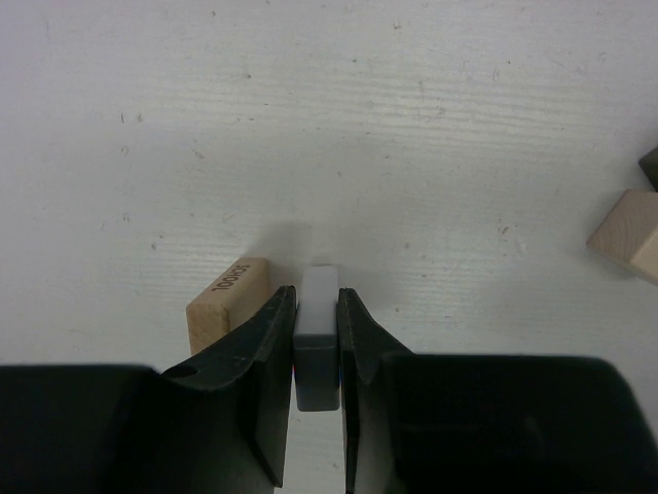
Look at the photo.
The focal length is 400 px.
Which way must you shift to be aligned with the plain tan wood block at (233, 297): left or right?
left
